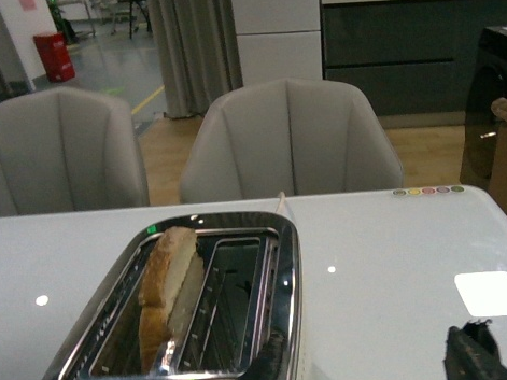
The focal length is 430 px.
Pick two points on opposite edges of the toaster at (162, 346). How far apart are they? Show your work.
True span ≈ 15.0 cm
Edge pixels: (61, 346), (297, 346)
Apparent span = 297 - 61 = 236 px
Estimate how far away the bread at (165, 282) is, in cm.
30.6
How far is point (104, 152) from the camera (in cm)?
95.0
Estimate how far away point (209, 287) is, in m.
0.34
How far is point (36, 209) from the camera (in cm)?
102.6
